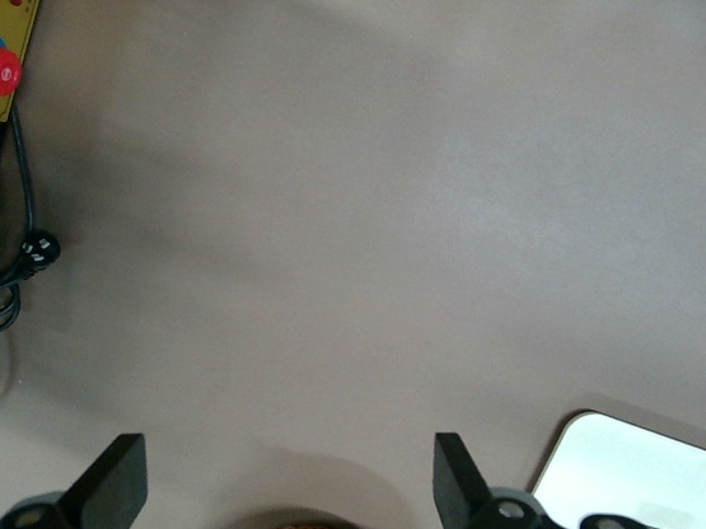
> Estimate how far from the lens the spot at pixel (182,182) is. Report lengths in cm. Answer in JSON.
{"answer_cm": 50.5}
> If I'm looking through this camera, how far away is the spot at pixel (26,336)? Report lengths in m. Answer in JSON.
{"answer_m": 0.544}
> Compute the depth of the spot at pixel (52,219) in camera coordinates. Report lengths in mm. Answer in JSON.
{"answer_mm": 517}
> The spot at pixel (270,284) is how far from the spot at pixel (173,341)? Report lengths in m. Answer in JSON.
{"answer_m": 0.126}
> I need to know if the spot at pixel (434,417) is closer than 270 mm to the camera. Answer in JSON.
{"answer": false}
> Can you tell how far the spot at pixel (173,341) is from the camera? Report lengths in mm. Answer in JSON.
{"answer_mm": 536}
